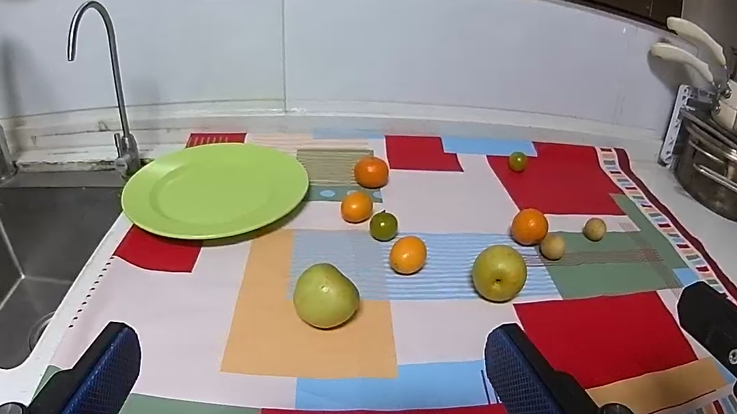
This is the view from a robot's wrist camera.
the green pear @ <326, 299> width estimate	49 millimetres
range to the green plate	490 millimetres
